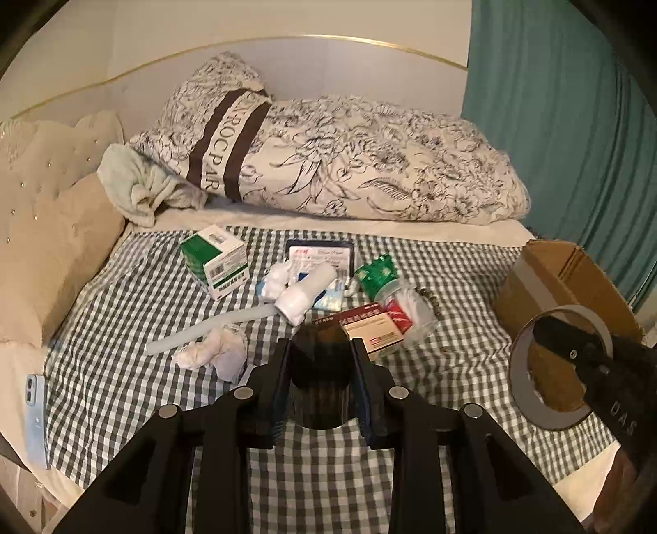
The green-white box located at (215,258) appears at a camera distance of 347 mm.
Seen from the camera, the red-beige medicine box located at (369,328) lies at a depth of 324 mm.
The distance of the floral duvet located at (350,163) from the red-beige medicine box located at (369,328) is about 382 mm.
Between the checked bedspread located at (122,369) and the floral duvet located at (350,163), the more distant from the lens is the floral duvet.
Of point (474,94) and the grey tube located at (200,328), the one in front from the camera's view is the grey tube located at (200,328).
